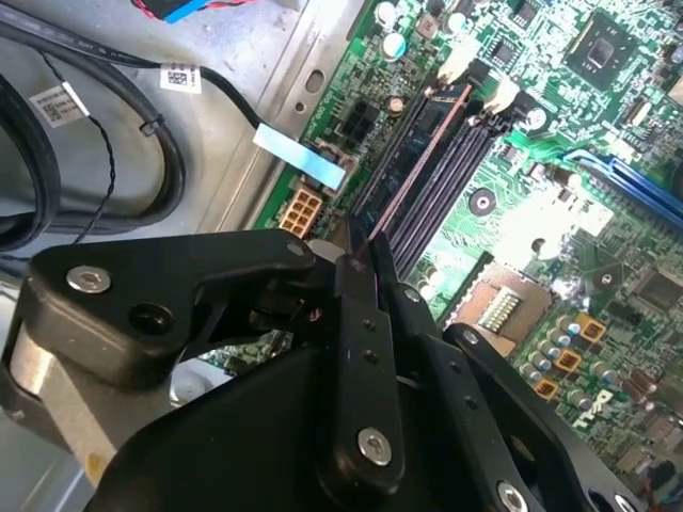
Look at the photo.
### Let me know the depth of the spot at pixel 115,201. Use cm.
approx. 17.8 centimeters

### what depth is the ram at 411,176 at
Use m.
approx. 0.164 meters

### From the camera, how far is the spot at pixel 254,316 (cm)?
approx. 10.7 centimeters

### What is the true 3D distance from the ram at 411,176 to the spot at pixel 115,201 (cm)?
approx. 12.4 centimeters

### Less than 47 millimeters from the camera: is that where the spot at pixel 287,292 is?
no

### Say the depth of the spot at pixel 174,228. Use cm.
approx. 18.5 centimeters

